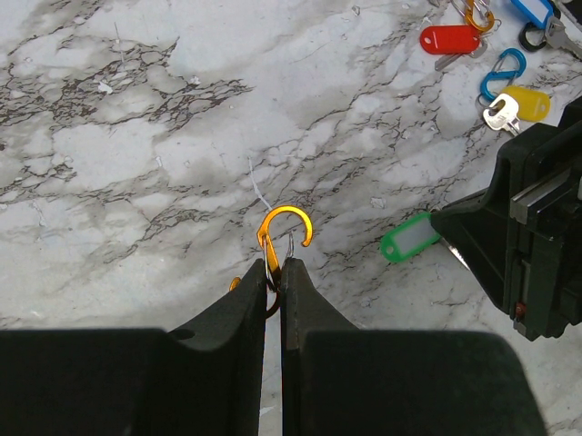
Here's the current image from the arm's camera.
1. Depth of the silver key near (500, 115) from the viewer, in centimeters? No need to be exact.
27 cm.
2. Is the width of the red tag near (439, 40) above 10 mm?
Yes.
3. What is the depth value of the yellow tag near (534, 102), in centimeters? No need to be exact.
27 cm.
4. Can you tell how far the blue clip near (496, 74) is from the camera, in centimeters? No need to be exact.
27 cm.
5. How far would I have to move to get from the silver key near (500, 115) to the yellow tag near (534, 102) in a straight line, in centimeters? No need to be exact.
3 cm.
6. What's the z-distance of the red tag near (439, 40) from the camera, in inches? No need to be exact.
11 in.
